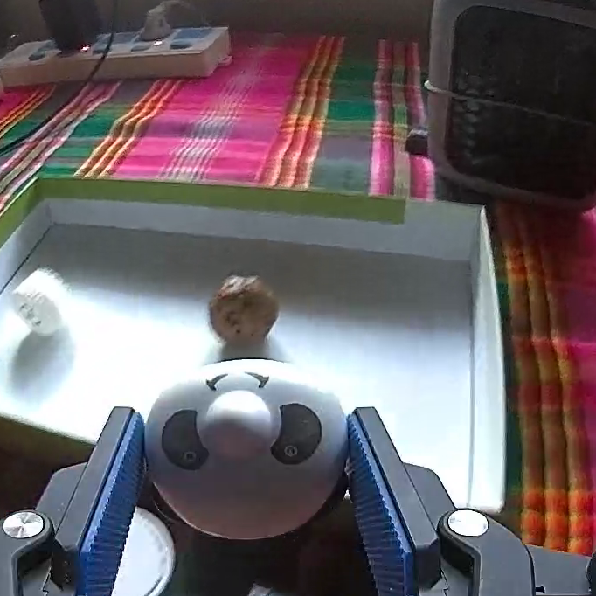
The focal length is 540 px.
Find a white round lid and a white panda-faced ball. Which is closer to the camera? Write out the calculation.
White round lid: pixel (147, 561), depth ≈ 13.8 cm
White panda-faced ball: pixel (244, 442), depth ≈ 10.5 cm
Comparison: 10.5 < 13.8
Answer: white panda-faced ball
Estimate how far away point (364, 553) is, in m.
0.160
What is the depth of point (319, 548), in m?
0.164
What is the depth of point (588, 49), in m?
0.205
